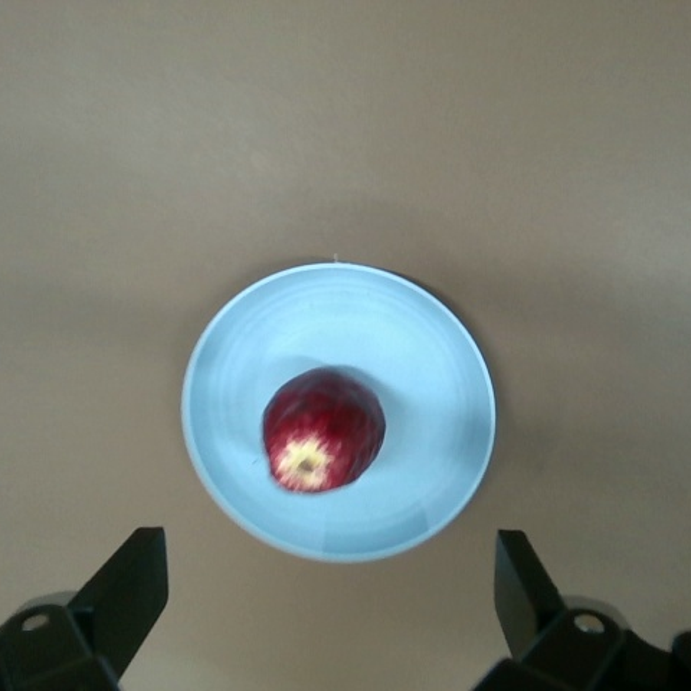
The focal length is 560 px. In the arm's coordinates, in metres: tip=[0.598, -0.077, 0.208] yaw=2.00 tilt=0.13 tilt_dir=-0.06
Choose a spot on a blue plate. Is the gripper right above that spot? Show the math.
Blue plate: pixel (363, 320)
Where the gripper would land: (364, 405)
Offset right in the image ≈ -0.002 m
Offset up in the image ≈ 0.043 m
Image right, in the arm's axes = (cos(yaw), sin(yaw)) = (cos(2.00), sin(2.00)) = (-0.416, 0.909)
Image up, in the arm's axes = (-sin(yaw), cos(yaw)) = (-0.909, -0.416)
Move = offset right · image right + offset up · image up = -0.002 · (-0.416, 0.909) + 0.043 · (-0.909, -0.416) = (-0.038, -0.020) m
New position = tip + move = (0.598, -0.077) + (-0.038, -0.020) = (0.560, -0.097) m
Distance to move = √((-0.038)² + (-0.020)²) = 0.043 m
Lined up (within 0.02 m)? 0.043 ≥ 0.02, so no
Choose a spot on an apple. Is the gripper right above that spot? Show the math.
Apple: pixel (324, 425)
Where the gripper would land: (364, 405)
Offset right in the image ≈ -0.020 m
Offset up in the image ≈ -0.004 m
Image right, in the arm's axes = (cos(yaw), sin(yaw)) = (cos(2.00), sin(2.00)) = (-0.416, 0.909)
Image up, in the arm's axes = (-sin(yaw), cos(yaw)) = (-0.909, -0.416)
Move = offset right · image right + offset up · image up = -0.020 · (-0.416, 0.909) + (-0.004) · (-0.909, -0.416) = (0.012, -0.017) m
New position = tip + move = (0.598, -0.077) + (0.012, -0.017) = (0.610, -0.094) m
Distance to move = √(0.012² + (-0.017)²) = 0.021 m
Lined up (within 0.02 m)? 0.021 ≥ 0.02, so no
